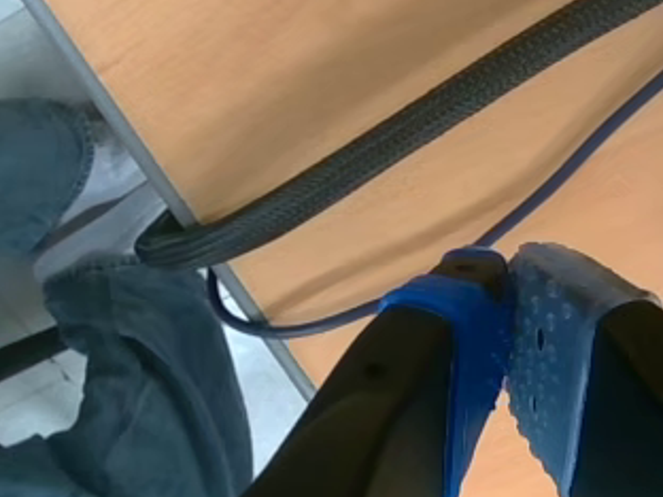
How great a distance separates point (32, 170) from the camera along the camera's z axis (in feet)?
2.953

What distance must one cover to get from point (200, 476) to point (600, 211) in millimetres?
602

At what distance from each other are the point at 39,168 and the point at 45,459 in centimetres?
29.8

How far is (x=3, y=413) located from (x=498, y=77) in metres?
1.154

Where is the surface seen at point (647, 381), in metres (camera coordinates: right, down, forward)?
(0.035, 0.015, 0.089)

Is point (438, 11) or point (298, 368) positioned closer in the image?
point (438, 11)

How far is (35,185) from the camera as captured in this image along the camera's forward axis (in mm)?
913

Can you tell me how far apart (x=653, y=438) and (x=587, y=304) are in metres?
0.023

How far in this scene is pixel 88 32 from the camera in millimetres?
293

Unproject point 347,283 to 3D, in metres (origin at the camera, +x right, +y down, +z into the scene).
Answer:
(0.007, 0.014, 0.334)

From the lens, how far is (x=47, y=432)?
1.265 m

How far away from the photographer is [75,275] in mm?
1050

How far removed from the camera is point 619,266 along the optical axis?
1.068 ft

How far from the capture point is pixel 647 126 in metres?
0.298

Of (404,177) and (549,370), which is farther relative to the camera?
(404,177)

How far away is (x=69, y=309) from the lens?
1.041 m

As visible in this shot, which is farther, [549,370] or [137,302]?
[137,302]

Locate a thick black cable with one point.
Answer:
(581,22)
